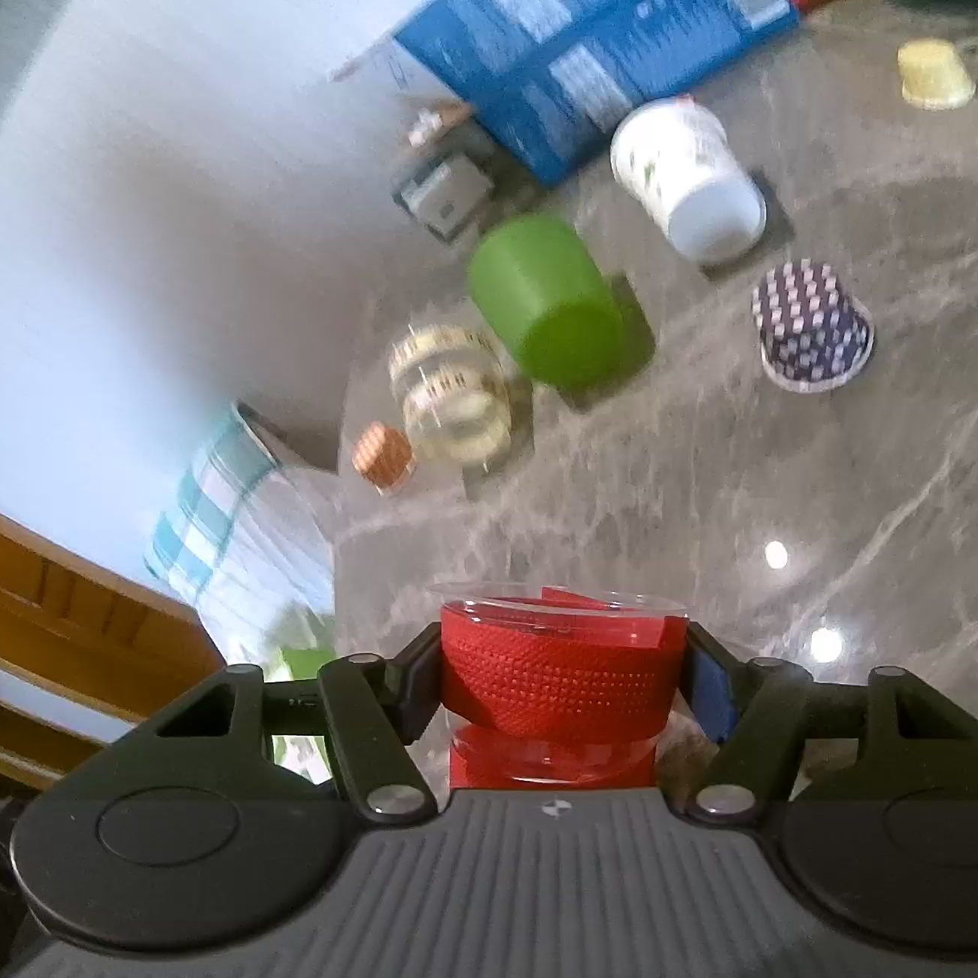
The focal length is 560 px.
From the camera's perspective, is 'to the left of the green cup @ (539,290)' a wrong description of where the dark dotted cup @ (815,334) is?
Yes.
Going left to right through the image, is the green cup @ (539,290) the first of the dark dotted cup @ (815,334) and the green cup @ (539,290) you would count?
Yes.
